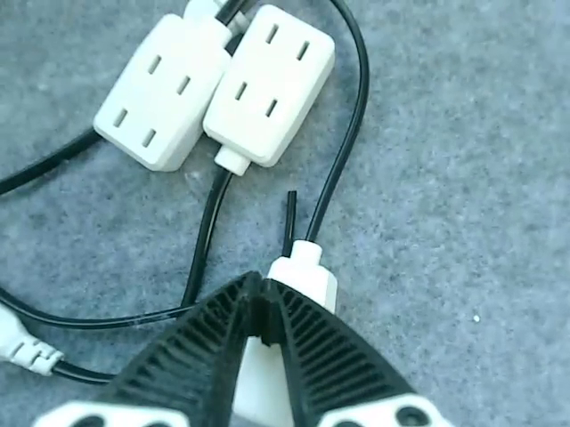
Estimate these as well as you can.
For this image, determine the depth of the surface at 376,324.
14.2 centimeters

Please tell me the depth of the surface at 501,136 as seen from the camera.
14.2 centimeters

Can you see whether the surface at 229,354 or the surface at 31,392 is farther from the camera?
The surface at 31,392

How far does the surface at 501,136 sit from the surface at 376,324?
8.0 centimeters

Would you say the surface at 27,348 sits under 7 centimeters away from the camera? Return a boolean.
False

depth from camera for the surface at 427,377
13.8 centimeters

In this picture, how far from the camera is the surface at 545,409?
13.2 centimeters

